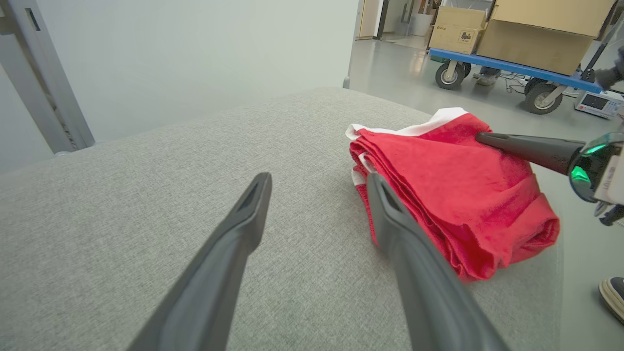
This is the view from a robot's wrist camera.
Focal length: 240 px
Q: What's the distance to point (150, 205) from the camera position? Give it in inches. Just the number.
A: 7.8
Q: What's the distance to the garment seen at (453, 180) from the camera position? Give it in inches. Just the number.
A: 8.1
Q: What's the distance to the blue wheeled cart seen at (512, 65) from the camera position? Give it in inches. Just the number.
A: 57.8
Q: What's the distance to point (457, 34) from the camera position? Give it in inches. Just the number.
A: 63.9
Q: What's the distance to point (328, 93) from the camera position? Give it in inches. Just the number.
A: 20.5
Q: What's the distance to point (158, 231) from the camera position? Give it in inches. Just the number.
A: 7.0
